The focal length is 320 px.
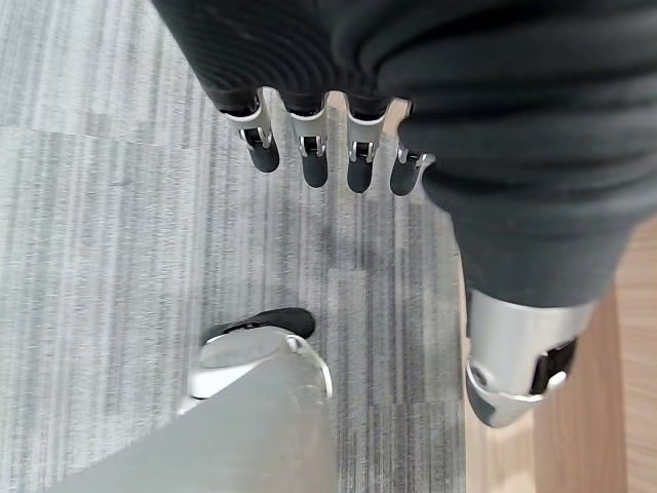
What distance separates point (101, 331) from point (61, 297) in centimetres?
7.5

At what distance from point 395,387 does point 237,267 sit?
361mm

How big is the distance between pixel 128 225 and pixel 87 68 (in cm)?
26.0

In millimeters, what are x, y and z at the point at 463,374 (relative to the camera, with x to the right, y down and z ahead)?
(253, 219, 641)

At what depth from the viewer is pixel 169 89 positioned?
53.7 cm

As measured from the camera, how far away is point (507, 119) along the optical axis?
1.83 inches

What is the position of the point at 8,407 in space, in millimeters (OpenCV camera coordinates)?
(-459, 200, 444)

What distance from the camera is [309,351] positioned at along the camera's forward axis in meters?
0.275

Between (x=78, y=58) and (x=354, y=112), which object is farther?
(x=78, y=58)

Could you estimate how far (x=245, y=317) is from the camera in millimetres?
538

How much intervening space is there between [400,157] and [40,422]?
0.605m

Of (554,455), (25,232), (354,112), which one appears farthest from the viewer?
(554,455)

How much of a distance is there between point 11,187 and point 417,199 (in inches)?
26.17

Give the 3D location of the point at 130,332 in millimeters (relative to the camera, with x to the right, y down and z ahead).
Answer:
(-315, 104, 494)

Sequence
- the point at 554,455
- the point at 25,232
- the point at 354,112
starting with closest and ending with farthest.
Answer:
the point at 354,112
the point at 25,232
the point at 554,455

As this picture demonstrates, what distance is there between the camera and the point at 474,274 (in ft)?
0.219

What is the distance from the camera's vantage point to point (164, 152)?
52.7 centimetres

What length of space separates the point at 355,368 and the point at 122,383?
369 mm

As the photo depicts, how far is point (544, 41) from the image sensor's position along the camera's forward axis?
0.040 m

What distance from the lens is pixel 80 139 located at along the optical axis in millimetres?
499

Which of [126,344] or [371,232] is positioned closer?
[126,344]

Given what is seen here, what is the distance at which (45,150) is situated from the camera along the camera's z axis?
48.6cm

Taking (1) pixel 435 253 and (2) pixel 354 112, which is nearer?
(2) pixel 354 112
